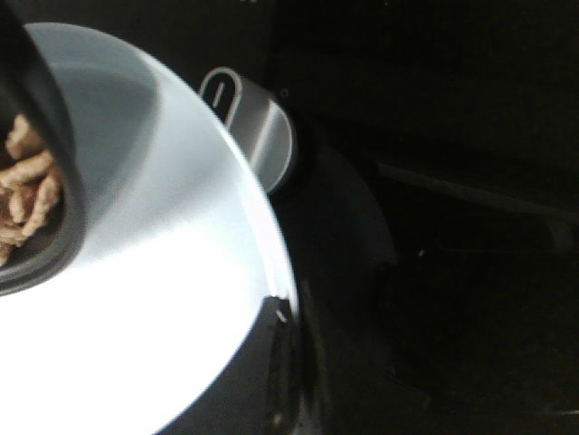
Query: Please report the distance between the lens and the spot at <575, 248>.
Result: Maybe 5.3 in.
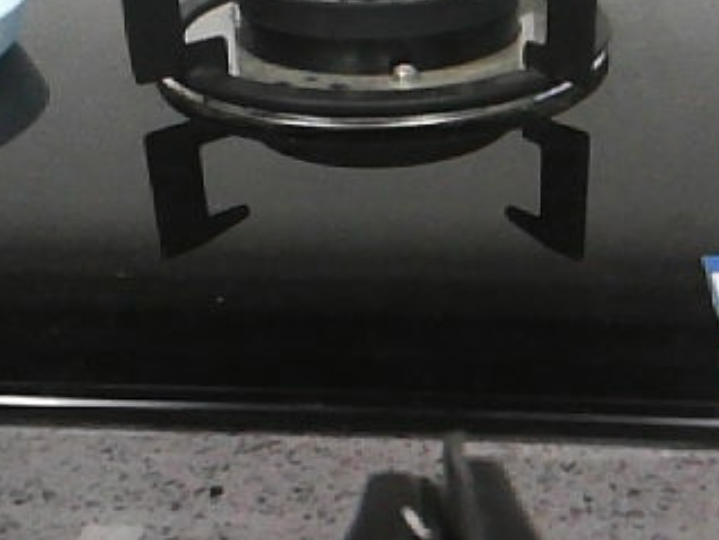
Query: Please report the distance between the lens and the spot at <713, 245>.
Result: Maybe 11.5 in.
